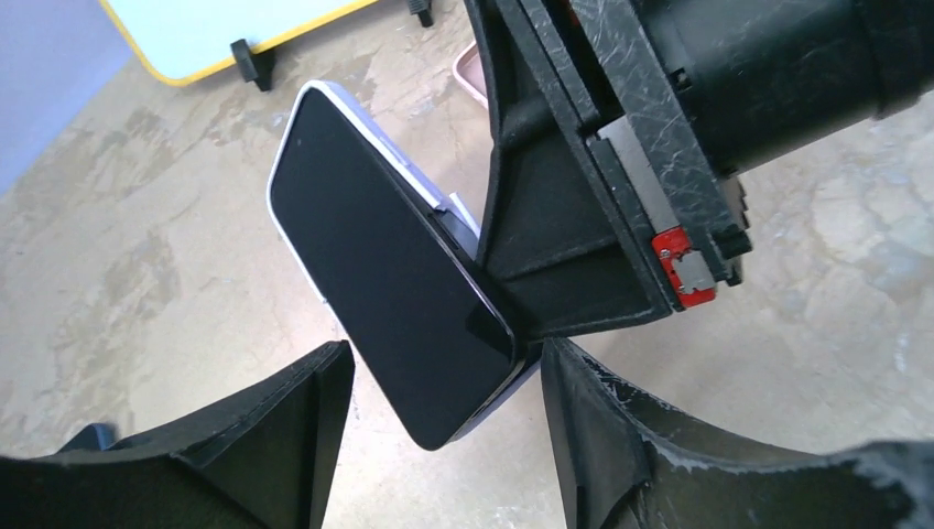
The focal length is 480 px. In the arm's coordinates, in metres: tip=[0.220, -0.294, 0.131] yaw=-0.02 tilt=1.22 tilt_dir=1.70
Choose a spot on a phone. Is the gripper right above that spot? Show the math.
Phone: at (378, 234)
Going straight down, the gripper lands at: (461, 354)
Gap right in the picture ≈ -0.030 m
Gap up in the picture ≈ 0.044 m
Picture right, in the arm's axes = (cos(yaw), sin(yaw)) = (cos(-0.02), sin(-0.02)) = (1.000, -0.020)
Picture up, in the arm's axes = (-sin(yaw), cos(yaw)) = (0.020, 1.000)
Move = gap right × picture right + gap up × picture up = -0.030 × (1.000, -0.020) + 0.044 × (0.020, 1.000) = (-0.029, 0.045) m
Target = tip + move = (0.220, -0.294) + (-0.029, 0.045) = (0.191, -0.249) m
Length of the move = √((-0.029)² + 0.045²) = 0.054 m
Lined up (within 0.02 m)? 0.054 ≥ 0.02, so no
